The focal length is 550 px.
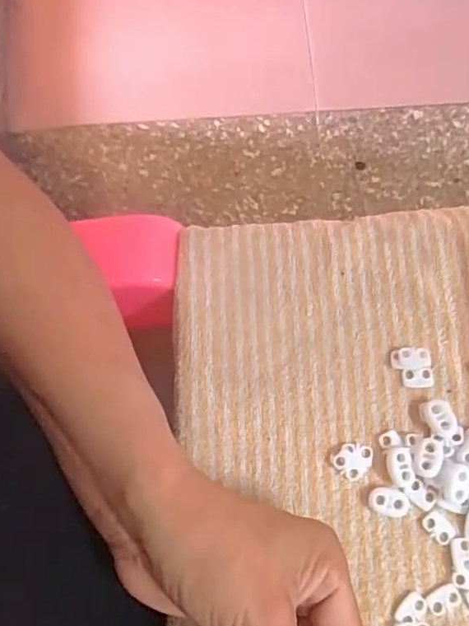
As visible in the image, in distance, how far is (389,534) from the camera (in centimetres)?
29.2

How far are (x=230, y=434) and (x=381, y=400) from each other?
0.296 feet

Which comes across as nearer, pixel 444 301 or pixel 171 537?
pixel 171 537

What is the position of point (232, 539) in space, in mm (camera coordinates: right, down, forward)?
(-1, 94, 221)

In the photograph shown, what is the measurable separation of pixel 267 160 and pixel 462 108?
1.186 ft

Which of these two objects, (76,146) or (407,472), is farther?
(76,146)

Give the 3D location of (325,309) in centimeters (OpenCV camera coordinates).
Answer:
(5.6, -0.2, 33.5)

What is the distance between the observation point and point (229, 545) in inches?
8.64

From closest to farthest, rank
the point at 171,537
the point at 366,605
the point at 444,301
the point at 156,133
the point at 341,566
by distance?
the point at 171,537, the point at 341,566, the point at 366,605, the point at 444,301, the point at 156,133

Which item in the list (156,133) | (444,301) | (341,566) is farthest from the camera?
(156,133)

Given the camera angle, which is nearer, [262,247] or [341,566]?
[341,566]

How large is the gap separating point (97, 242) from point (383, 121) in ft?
2.500

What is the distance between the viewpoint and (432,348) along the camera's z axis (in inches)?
12.75

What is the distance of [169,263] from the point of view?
351mm

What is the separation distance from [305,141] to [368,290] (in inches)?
27.10

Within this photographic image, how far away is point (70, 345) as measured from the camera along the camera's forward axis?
27.2cm

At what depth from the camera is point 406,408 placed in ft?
1.027

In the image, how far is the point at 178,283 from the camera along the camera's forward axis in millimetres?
346

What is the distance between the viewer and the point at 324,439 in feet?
1.018

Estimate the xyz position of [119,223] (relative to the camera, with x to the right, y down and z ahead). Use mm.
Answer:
(-71, -55, 361)

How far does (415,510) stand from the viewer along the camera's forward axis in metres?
0.294

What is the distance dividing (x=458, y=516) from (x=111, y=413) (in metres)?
0.198

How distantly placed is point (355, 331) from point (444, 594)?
15.6 cm
